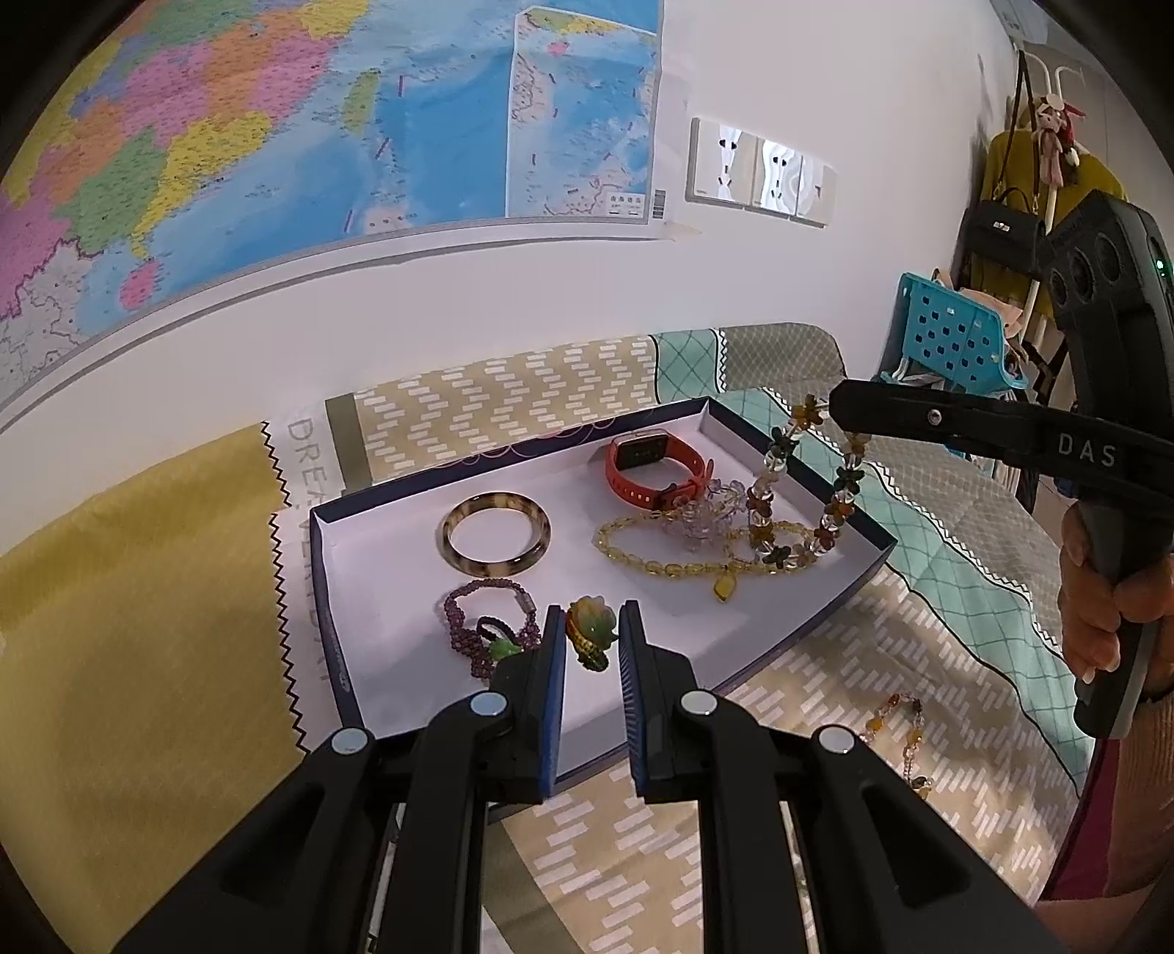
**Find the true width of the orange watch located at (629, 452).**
72 millimeters

